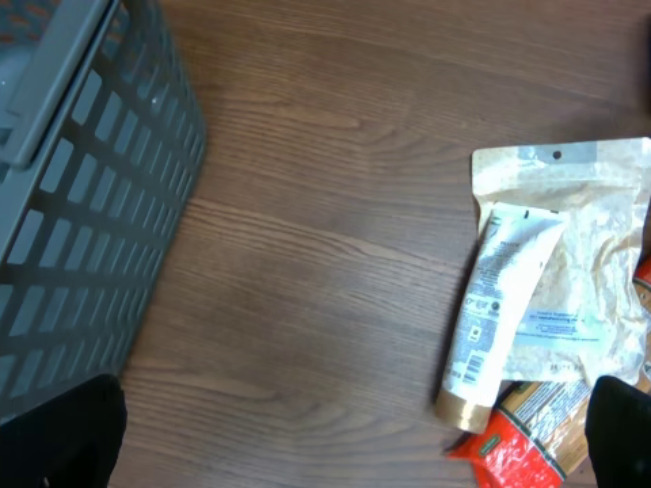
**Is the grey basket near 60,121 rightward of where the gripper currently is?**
no

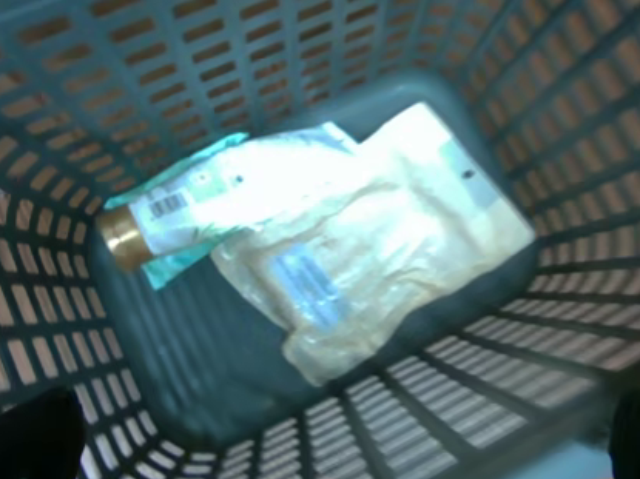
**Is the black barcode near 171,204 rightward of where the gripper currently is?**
no

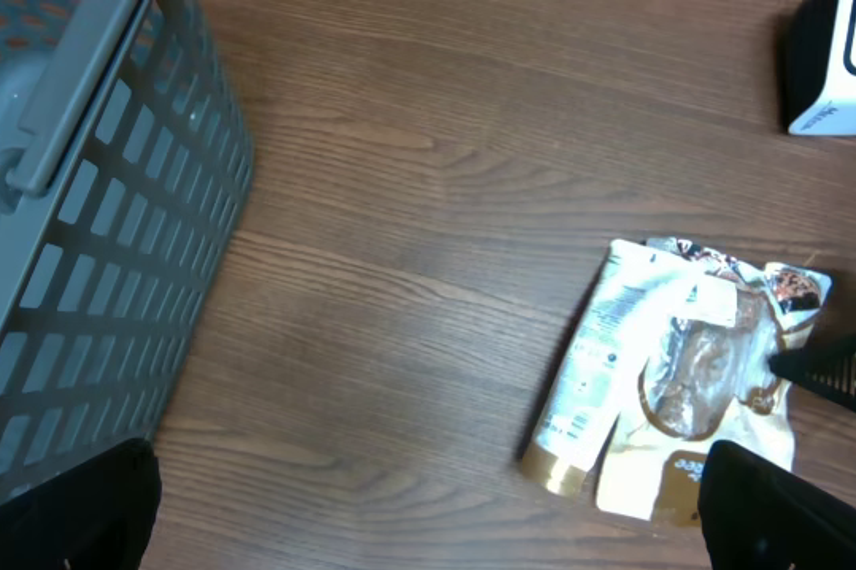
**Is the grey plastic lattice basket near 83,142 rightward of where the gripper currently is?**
no

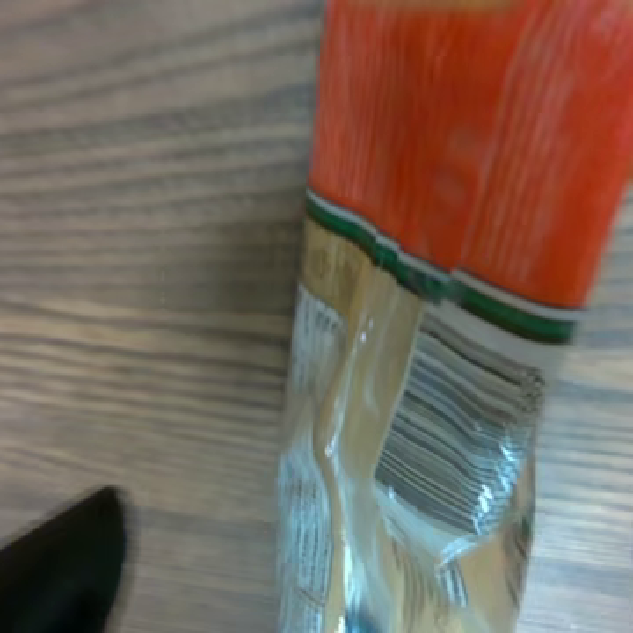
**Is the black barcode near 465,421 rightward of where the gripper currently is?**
yes

